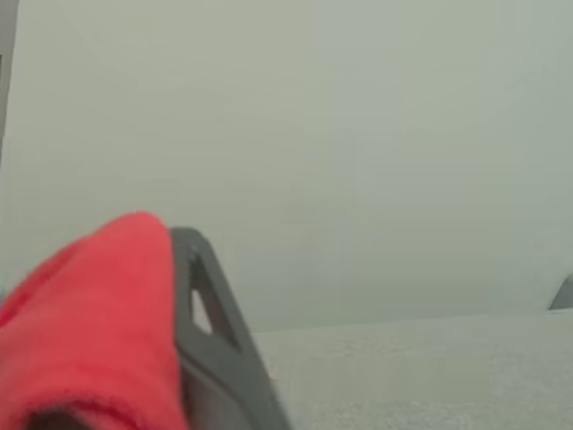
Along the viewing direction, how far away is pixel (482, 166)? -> 98.1cm
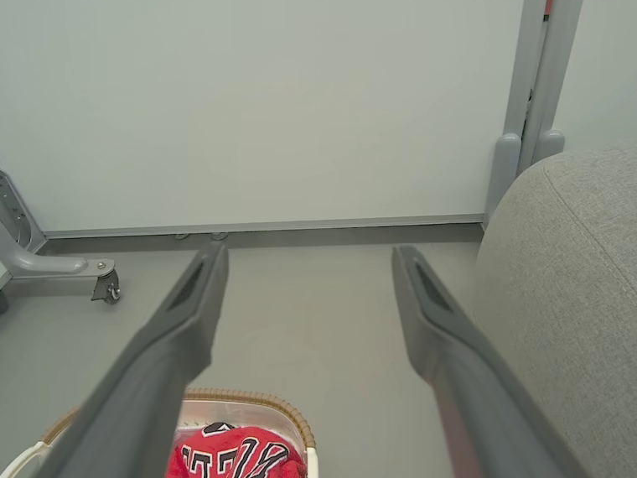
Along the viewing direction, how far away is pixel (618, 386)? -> 26.6cm
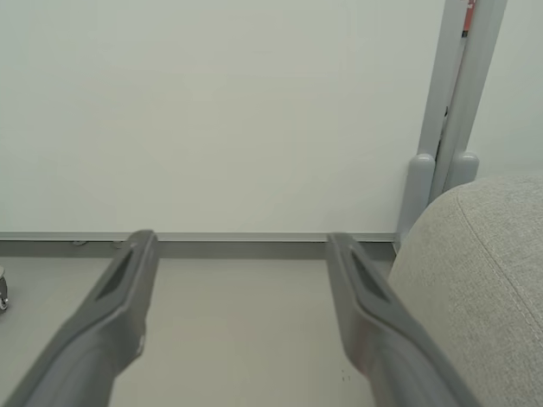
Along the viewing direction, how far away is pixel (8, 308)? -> 72.2cm
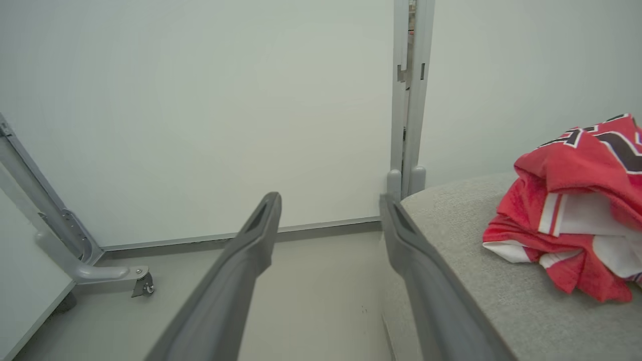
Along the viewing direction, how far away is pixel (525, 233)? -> 23.9cm
